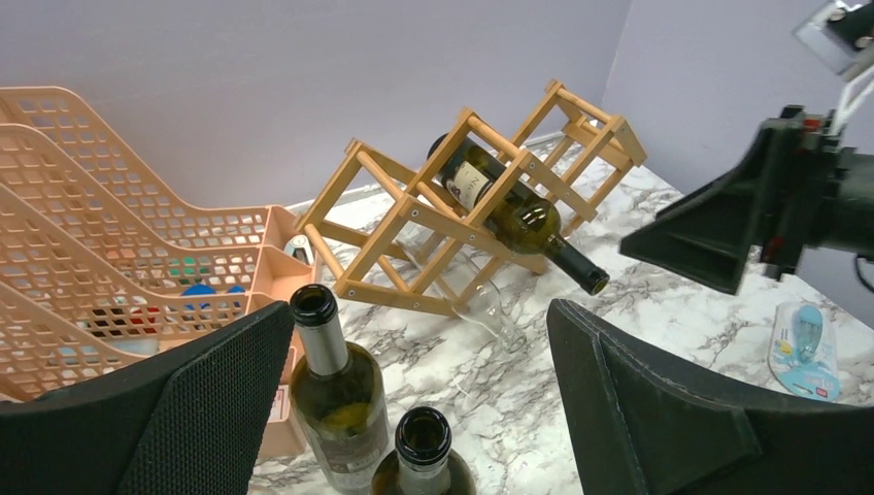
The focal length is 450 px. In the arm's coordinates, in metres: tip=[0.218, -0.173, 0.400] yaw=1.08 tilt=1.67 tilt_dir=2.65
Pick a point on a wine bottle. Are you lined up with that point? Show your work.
Wine bottle: pixel (423, 469)
Spot straight below the gripper: (418, 443)
Gap right in the image ~ 0.003 m
Gap up in the image ~ -0.011 m
Image right, in the arm's axes = (cos(yaw), sin(yaw)) = (cos(1.08), sin(1.08)) = (0.471, 0.882)
Image up, in the arm's axes = (-sin(yaw), cos(yaw)) = (-0.882, 0.471)
Move = gap right * image right + gap up * image up = 0.003 * (0.471, 0.882) + (-0.011) * (-0.882, 0.471) = (0.011, -0.003) m
Target = tip + move = (0.218, -0.173) + (0.011, -0.003) = (0.229, -0.176) m
Distance to move = sqrt(0.011**2 + (-0.003)**2) = 0.011 m
Lined up (within 0.02 m)? 0.011 < 0.02, so yes
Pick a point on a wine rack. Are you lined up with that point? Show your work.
Wine rack: pixel (426, 206)
Spot straight below the gripper: (418, 443)
Gap right in the image ~ 0.001 m
Gap up in the image ~ 0.247 m
Image right, in the arm's axes = (cos(yaw), sin(yaw)) = (cos(1.08), sin(1.08)) = (0.471, 0.882)
Image up, in the arm's axes = (-sin(yaw), cos(yaw)) = (-0.882, 0.471)
Move = gap right * image right + gap up * image up = 0.001 * (0.471, 0.882) + 0.247 * (-0.882, 0.471) = (-0.217, 0.117) m
Target = tip + move = (0.218, -0.173) + (-0.217, 0.117) = (0.001, -0.056) m
Distance to move = sqrt((-0.217)**2 + 0.117**2) = 0.247 m
Lined up (within 0.02 m)? 0.247 >= 0.02, so no
